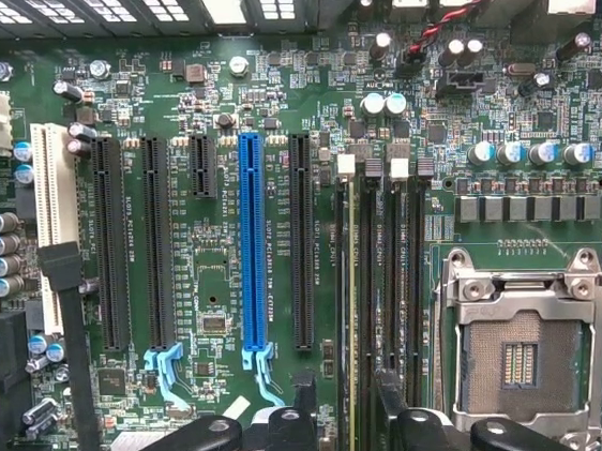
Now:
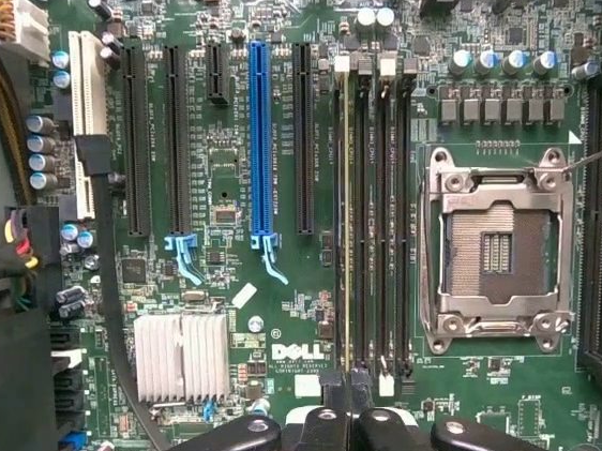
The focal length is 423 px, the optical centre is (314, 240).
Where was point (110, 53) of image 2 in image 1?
[79, 145]
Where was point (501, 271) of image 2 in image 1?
[525, 384]
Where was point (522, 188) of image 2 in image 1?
[550, 295]
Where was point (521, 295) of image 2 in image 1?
[546, 412]
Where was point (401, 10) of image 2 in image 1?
[413, 91]
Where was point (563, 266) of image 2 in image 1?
[596, 380]
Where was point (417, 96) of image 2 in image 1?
[431, 190]
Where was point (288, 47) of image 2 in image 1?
[284, 134]
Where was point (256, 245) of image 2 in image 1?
[248, 365]
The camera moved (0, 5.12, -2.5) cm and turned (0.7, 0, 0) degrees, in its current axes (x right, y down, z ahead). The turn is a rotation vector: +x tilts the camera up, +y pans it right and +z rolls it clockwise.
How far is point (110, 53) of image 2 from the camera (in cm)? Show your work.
Match in image 1: (79, 145)
Lens distortion: small
Corrected for the turn = (79, 145) rotated by (-0.7, 0, 0) degrees = (80, 150)
Parallax in y = 150 − 53 = 97 px
Pixels from centre = 150 − 240 = -90 px
Depth = (focal length × move down − pixels from centre × move ahead) / parallax = (423 × 5.12 − (-90) × (-2.5)) / 97 = (2165.76 − 225) / 97 = 1940.76 / 97 = 20.0 cm
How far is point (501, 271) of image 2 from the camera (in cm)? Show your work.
Match in image 1: (525, 384)
Lens distortion: small
Corrected for the turn = (525, 384) rotated by (-0.7, 0, 0) degrees = (526, 390)
Parallax in y = 390 − 271 = 119 px
Pixels from centre = 390 − 240 = 150 px
Depth = (focal length × move down − pixels from centre × move ahead) / parallax = (423 × 5.12 − 150 × (-2.5)) / 119 = (2165.76 − (-375)) / 119 = 2540.76 / 119 = 21.4 cm
